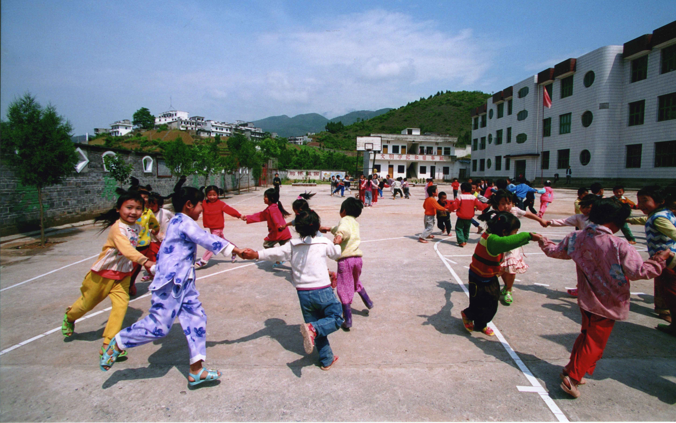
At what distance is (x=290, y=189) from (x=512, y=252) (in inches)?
1339

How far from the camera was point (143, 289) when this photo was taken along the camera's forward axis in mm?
5781

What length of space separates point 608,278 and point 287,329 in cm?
319

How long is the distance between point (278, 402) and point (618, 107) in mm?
39269

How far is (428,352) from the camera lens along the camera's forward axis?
11.8ft

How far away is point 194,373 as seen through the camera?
299 cm

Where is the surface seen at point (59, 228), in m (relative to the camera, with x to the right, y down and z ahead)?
(-9.69, 0.58, 12.33)

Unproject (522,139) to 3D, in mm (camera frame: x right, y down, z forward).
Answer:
(21833, -8565, 41938)

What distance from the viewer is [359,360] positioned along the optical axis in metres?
3.45

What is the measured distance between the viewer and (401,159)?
64812mm

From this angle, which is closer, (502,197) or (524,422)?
(524,422)

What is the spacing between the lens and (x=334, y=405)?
2770 millimetres

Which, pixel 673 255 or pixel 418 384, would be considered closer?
pixel 418 384

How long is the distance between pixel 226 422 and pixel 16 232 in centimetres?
1215

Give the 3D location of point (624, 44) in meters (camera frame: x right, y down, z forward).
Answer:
(24.31, -14.14, 30.08)

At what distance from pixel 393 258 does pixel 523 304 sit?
120 inches

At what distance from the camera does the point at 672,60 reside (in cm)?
2669

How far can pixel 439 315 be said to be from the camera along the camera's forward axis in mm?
4555

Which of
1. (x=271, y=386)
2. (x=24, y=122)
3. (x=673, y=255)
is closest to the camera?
(x=271, y=386)

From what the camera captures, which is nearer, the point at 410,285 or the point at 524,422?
the point at 524,422

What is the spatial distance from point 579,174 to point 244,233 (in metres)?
34.5

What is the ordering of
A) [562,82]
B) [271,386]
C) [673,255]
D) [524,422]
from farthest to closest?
[562,82] → [673,255] → [271,386] → [524,422]

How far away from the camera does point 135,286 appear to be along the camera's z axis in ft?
18.9
